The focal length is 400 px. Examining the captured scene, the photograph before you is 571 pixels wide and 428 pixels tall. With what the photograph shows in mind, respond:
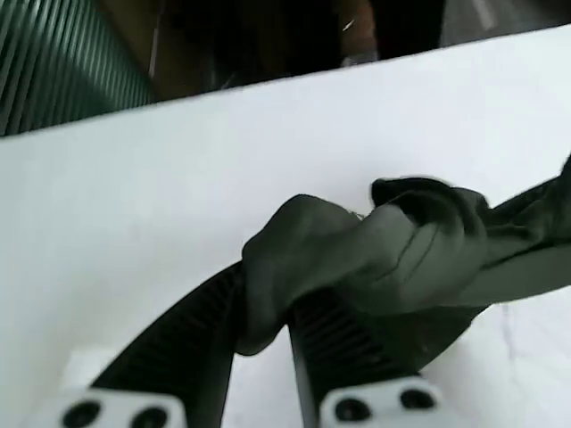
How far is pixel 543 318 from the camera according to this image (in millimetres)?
340

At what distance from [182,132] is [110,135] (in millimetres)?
87

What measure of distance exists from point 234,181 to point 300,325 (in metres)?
0.333

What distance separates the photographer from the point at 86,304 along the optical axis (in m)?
0.397

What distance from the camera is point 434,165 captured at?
1.335 ft

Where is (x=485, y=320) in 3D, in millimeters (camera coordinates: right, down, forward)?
(178, 95, 345)

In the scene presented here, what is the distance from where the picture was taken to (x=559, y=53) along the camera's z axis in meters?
0.435

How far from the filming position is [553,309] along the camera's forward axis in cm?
34.1

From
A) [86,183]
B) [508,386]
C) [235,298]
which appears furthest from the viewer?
[86,183]

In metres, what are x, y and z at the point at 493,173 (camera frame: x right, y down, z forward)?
(0.211, -0.034, 0.395)

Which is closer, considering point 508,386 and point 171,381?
point 171,381

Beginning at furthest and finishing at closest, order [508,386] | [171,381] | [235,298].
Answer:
[508,386], [235,298], [171,381]

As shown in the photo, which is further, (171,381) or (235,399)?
(235,399)

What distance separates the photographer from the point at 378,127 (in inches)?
16.97

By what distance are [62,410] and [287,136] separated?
391mm

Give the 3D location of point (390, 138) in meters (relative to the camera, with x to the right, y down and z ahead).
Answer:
(0.119, -0.073, 0.424)

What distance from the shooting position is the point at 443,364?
0.335 m

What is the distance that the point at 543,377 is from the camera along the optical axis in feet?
1.058

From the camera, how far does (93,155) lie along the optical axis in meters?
0.465

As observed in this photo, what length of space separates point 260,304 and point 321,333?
2.5cm

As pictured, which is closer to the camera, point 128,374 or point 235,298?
point 128,374

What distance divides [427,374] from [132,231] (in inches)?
12.12

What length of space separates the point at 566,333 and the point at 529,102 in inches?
9.05
